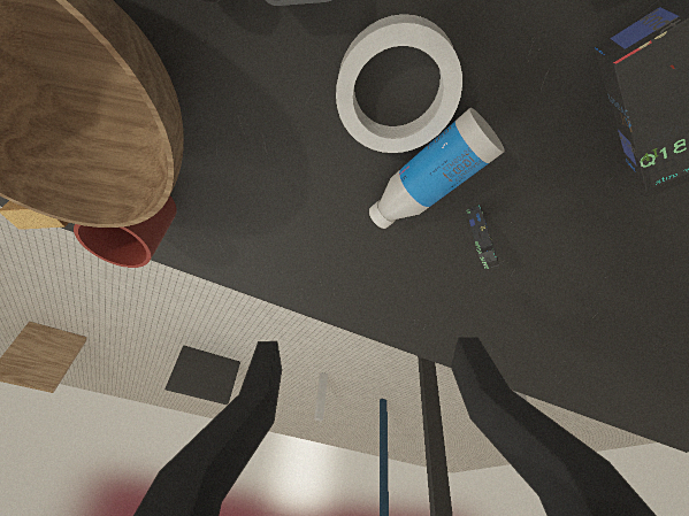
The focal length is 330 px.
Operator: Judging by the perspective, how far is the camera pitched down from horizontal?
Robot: 42°
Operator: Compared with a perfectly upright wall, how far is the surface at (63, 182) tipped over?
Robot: 18°
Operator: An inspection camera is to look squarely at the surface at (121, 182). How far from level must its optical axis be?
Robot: 25°
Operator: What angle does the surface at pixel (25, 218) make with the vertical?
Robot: 90°
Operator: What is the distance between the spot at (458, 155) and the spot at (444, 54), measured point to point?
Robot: 80mm
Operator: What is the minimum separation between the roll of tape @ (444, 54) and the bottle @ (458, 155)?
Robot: 4mm
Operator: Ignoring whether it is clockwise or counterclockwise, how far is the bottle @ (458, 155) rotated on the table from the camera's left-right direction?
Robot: 51°
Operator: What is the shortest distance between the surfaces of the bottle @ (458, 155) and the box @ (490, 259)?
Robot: 57mm
